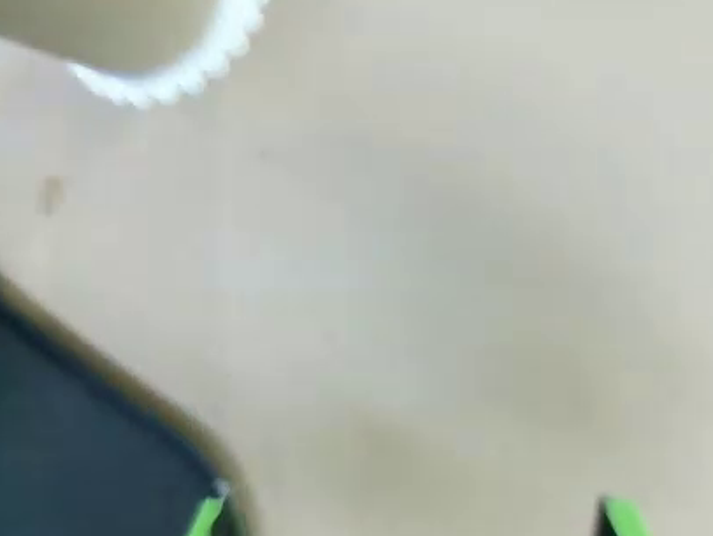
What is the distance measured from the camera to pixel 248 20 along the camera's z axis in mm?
244

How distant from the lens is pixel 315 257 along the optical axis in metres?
0.242

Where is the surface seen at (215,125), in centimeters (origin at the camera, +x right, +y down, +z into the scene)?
(-5.6, -5.7, 24.7)

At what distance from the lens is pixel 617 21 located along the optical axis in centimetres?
22.6

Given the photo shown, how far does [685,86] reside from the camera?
0.223 m

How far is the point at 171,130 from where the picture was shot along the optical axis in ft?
0.817

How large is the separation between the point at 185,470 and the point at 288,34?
0.181m

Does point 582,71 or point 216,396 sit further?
point 216,396

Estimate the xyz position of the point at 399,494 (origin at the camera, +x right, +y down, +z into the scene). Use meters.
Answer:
(0.016, 0.090, 0.241)

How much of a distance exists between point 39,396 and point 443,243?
187 mm

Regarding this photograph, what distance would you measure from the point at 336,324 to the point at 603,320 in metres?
0.102

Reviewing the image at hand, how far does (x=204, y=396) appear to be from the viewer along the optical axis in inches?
9.84

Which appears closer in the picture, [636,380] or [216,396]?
[636,380]

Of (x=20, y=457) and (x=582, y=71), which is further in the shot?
(x=20, y=457)

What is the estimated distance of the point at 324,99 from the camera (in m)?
0.241

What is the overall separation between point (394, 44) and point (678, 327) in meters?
0.156

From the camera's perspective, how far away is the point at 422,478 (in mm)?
240

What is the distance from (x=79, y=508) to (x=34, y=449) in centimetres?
3.4

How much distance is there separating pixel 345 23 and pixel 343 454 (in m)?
0.169

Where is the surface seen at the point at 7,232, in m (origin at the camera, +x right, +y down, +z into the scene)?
(-0.158, -0.019, 0.261)

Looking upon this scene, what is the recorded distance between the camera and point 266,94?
244 millimetres
